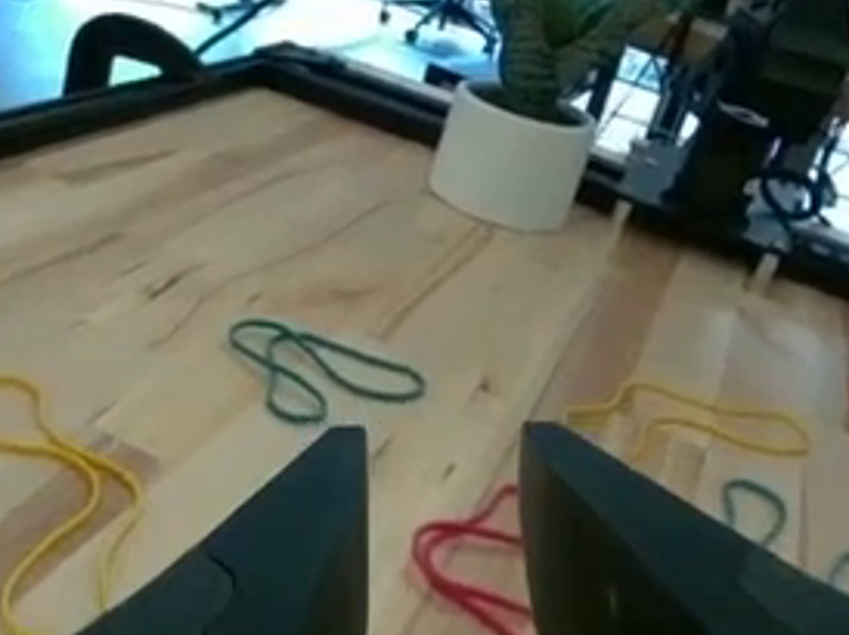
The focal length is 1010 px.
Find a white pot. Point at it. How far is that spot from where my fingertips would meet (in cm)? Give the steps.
Where the fingertips would meet: pixel (456, 471), depth ≈ 11.0 cm
White pot: pixel (512, 159), depth ≈ 64.9 cm
Ahead = object depth - fingertip depth = 64.9 - 11.0 = 53.9 cm
Right of the fingertips ≈ 8.6 cm
Down from the fingertips ≈ -10.7 cm
Total distance = sqrt(ahead^2 + right^2 + down^2) = sqrt(53.9^2 + 8.6^2 + (-10.7)^2) = 55.6 cm
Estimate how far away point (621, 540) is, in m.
0.078
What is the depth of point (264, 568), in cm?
7.2
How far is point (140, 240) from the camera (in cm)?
51.8
